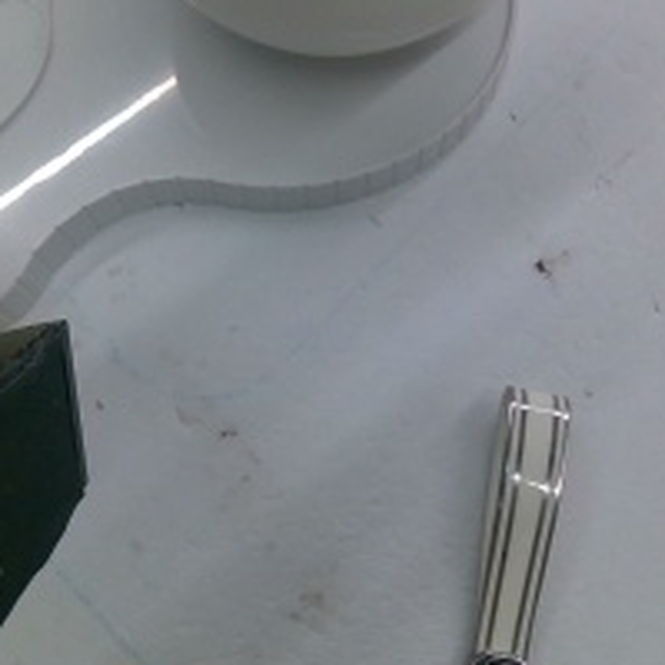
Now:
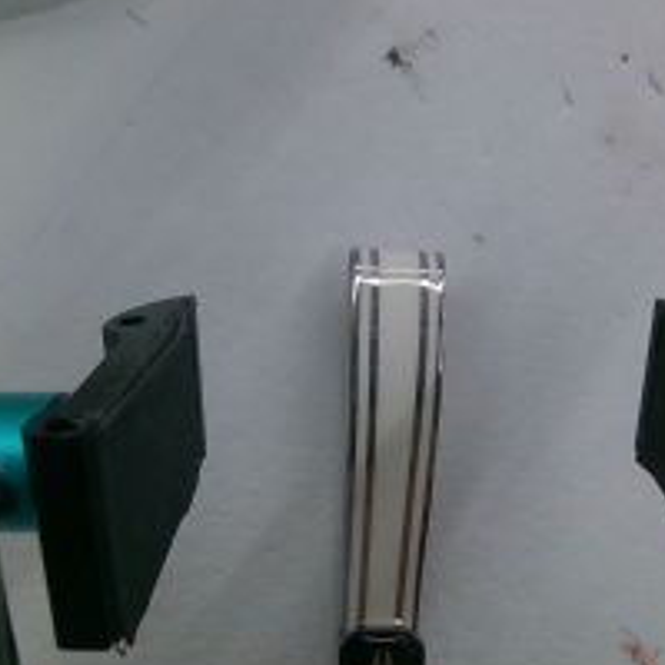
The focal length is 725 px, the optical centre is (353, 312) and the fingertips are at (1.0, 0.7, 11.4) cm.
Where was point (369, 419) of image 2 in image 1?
[511, 498]
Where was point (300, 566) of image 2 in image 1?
[445, 604]
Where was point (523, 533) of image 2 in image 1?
[607, 609]
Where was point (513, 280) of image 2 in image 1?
[610, 426]
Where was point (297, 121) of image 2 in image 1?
[472, 299]
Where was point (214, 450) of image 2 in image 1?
[394, 511]
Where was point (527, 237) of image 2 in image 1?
[621, 397]
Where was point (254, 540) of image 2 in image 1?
[414, 579]
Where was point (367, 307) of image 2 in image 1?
[518, 423]
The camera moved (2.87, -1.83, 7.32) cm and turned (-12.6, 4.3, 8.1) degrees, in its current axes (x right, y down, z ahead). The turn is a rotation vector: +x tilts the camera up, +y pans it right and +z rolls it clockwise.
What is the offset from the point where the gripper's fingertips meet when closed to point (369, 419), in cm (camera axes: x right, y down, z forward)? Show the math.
Same point in image 1: (511, 498)
Lens distortion: small
Corrected for the turn = (511, 498) rotated by (12.6, -4.3, -8.1) degrees = (464, 315)
Disparity in y = 315 - 419 = -104 px
Pixels from centre = 315 - 312 = 3 px
Depth = (focal length × move down - pixels from centre × move ahead) / disparity = (725 × (-1.83) - 3 × 7.32) / (-104) = (-1326.75 - 21.96) / (-104) = -1348.71 / (-104) = 13.0 cm
Right of the camera = (x - centre x) × depth / focal length = (369 - 353) × 13.0 / 725 = 0.3 cm
Down from the camera = (y - centre y) × depth / focal length = (419 - 312) × 13.0 / 725 = 1.9 cm
From the fingertips = (right, down, depth) - fingertips = (0.3, 1.9, 13.0) - (1.0, 0.7, 11.4) = (-0.7, 1.2, 1.6) cm
Would closing now pinch that exact spot? maybe
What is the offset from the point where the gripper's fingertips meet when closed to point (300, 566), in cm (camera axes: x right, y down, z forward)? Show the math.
Same point in image 1: (445, 604)
Lens distortion: small
Corrected for the turn = (445, 604) rotated by (12.6, -4.3, -8.1) degrees = (413, 419)
Disparity in y = 419 - 566 = -147 px
Pixels from centre = 419 - 312 = 107 px
Depth = (focal length × move down - pixels from centre × move ahead) / disparity = (725 × (-1.83) - 107 × 7.32) / (-147) = (-1326.75 - 783.24) / (-147) = -2109.99 / (-147) = 14.4 cm
Right of the camera = (x - centre x) × depth / focal length = (300 - 353) × 14.4 / 725 = -1.1 cm
Down from the camera = (y - centre y) × depth / focal length = (566 - 312) × 14.4 / 725 = 5.0 cm
From the fingertips = (right, down, depth) - fingertips = (-1.1, 5.0, 14.4) - (1.0, 0.7, 11.4) = (-2.1, 4.3, 3.0) cm
Would closing now pinch that exact spot? no
